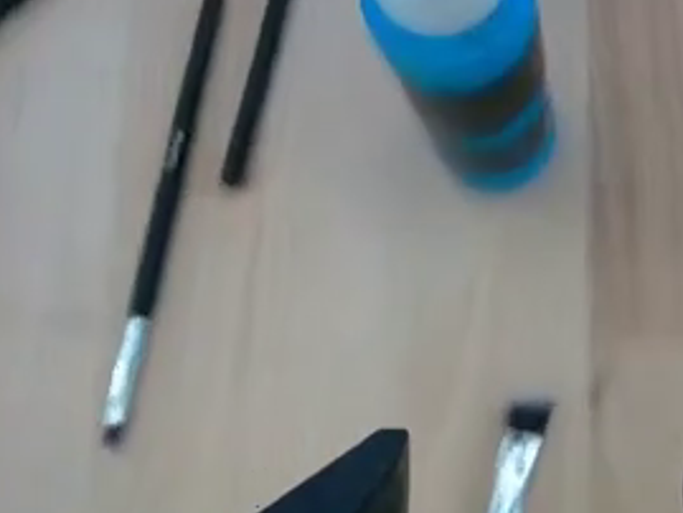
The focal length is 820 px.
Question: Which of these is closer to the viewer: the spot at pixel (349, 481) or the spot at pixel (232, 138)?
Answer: the spot at pixel (349, 481)

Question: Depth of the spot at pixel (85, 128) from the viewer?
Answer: 271 millimetres

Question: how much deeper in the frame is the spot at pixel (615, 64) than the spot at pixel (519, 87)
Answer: 50 millimetres

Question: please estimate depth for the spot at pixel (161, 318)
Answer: 246 millimetres

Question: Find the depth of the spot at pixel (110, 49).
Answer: 275 millimetres

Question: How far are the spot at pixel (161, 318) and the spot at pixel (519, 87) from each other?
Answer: 127 millimetres

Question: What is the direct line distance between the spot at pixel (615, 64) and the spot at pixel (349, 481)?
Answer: 174 millimetres

